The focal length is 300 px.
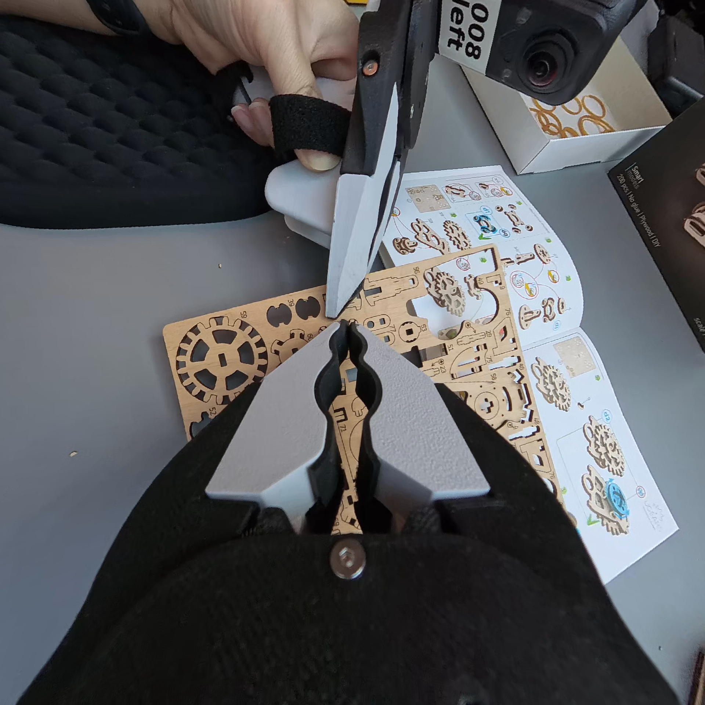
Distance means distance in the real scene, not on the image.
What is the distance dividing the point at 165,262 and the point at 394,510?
6.94 inches

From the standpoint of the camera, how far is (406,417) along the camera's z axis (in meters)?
0.08

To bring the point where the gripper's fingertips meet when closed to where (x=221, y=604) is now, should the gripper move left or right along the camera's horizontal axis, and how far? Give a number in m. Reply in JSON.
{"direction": "left", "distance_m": 0.018}

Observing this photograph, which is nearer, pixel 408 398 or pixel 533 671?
pixel 533 671

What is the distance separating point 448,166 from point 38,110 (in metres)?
0.26

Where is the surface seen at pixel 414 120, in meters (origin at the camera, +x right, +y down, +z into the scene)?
(0.034, -0.129, 0.165)

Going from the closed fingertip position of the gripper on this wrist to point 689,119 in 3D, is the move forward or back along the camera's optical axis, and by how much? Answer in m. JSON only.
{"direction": "forward", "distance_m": 0.076}

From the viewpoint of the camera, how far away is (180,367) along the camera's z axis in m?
0.15

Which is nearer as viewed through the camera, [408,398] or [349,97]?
[408,398]

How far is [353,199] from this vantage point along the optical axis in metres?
0.13

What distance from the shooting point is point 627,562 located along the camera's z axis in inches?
7.50

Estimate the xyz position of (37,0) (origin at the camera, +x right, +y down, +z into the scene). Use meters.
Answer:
(-0.162, -0.181, 0.152)

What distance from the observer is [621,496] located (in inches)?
7.93

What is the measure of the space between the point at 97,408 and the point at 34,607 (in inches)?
3.22

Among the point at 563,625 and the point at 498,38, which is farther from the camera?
the point at 498,38

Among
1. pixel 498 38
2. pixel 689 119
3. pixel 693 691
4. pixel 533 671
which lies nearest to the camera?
pixel 533 671

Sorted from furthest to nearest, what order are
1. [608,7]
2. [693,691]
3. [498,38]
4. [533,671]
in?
[693,691]
[498,38]
[608,7]
[533,671]

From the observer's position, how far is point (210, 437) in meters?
0.08

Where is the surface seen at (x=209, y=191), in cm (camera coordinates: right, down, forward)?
(-8.1, -9.1, 16.8)

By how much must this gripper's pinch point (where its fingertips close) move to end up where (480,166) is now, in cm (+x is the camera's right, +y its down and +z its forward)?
(11.0, -14.3, 9.6)

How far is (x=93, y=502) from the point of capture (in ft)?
0.44

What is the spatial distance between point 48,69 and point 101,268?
11.2 cm

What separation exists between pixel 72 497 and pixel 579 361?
31.1 centimetres

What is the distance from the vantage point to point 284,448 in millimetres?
74

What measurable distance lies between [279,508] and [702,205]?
1.220 ft

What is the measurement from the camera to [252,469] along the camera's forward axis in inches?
2.73

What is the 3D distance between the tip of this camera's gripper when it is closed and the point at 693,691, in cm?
30.4
